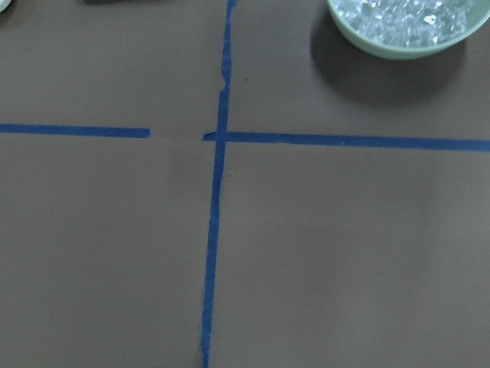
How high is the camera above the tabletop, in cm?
32.8
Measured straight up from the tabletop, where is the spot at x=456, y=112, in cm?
0.0
